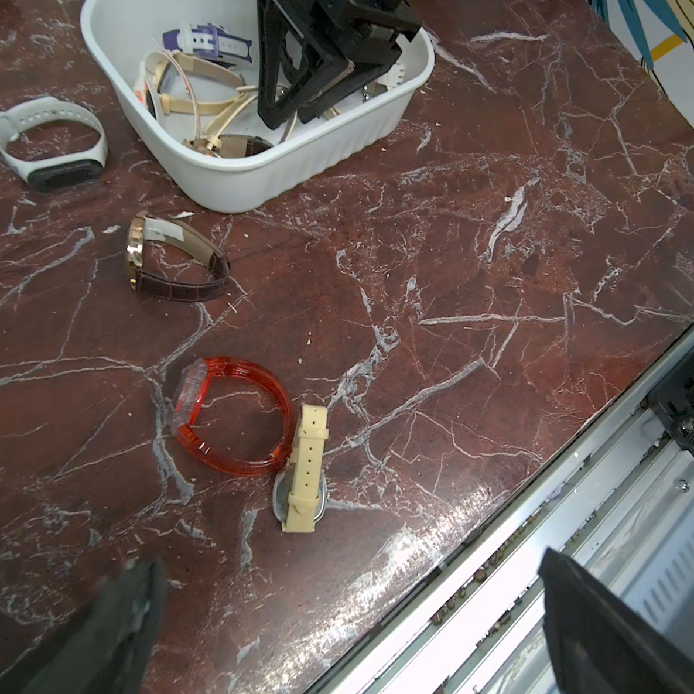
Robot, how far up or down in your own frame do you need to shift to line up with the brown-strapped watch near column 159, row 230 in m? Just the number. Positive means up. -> 0.034
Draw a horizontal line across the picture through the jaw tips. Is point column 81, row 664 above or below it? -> Below.
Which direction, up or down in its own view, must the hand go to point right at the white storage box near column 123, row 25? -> up
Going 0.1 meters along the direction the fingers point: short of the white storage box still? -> Yes.
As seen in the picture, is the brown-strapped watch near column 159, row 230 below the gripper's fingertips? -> No.
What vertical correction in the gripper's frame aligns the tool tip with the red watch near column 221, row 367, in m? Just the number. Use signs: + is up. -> -0.034
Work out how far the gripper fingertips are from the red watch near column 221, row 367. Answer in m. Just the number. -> 0.179
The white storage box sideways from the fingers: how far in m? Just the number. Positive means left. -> 0.163
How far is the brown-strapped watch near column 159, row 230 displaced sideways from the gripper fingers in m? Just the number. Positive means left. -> 0.134
